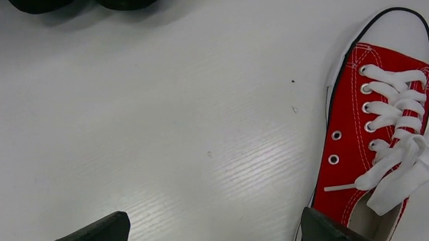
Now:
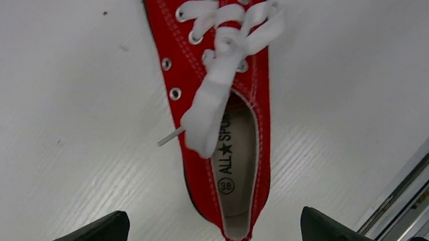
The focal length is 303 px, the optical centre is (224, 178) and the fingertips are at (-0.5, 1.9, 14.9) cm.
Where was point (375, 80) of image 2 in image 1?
out of view
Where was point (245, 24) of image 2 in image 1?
[425, 134]
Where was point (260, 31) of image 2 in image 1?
out of view
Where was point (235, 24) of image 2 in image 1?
[412, 130]
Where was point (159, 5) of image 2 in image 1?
[352, 94]
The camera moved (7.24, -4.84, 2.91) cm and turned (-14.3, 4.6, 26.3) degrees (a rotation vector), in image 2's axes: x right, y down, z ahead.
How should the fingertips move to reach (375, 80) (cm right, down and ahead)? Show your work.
Same point in image 1: out of view, so can't triangulate
Depth by eye: about 24.8 cm
Right of the camera: about 12.5 cm
Down from the camera: about -8.1 cm
Offset = (right, down, depth) - fingertips = (12.5, -8.1, 24.8) - (-0.5, 1.9, 14.9) = (13.0, -10.0, 9.9) cm
Between the fingers? no
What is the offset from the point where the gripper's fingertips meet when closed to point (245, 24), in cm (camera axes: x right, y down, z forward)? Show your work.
Same point in image 1: (425, 134)
Lens distortion: small
With the camera's turn undone = (425, 134) rotated by (14.3, -4.6, -26.3) degrees = (352, -29)
Disparity in x = 352 - 245 = 107 px
Pixels from centre = 352 - 224 = 128 px
Depth = (focal length * move right - pixels from centre * move ahead) / disparity = (303 * 7.24 - 128 * 2.91) / 107 = (2193.72 - 372.48) / 107 = 1821.24 / 107 = 17.0 cm
Right of the camera: about 1.2 cm
Down from the camera: about -8.8 cm
Offset = (right, down, depth) - fingertips = (1.2, -8.8, 17.0) - (-0.5, 1.9, 14.9) = (1.7, -10.7, 2.1) cm
Between the fingers? no
